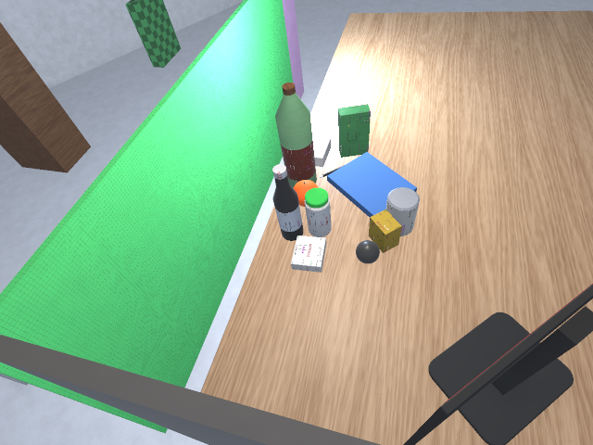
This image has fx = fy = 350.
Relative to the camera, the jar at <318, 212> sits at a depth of 84.3 centimetres.
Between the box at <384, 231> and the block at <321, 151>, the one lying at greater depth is the block.
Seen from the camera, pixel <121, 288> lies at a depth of 96.2 centimetres.
